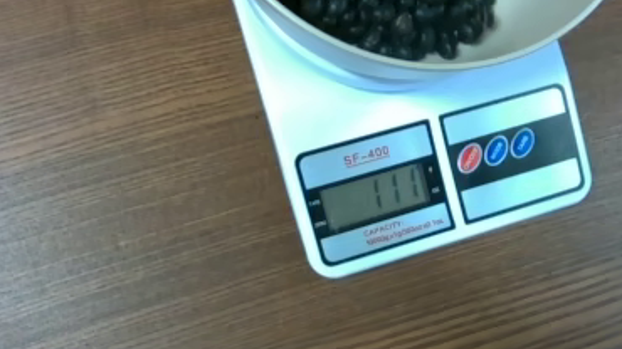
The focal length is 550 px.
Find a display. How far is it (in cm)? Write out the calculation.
Location: (387, 192)
Endpoints: (324, 212), (422, 182)
Apparent size = √((422 - 324)² + (212 - 182)²) = 102 px
Real size ≈ 5.0 cm
Depth = focal length · real size / apparent size = 550 · 5.0 / 102 = 27.0 cm
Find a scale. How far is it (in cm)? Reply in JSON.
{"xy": [424, 163], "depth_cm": 26.5}
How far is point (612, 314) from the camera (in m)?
0.295
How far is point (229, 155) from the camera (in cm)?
27.4
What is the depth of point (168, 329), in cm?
26.5
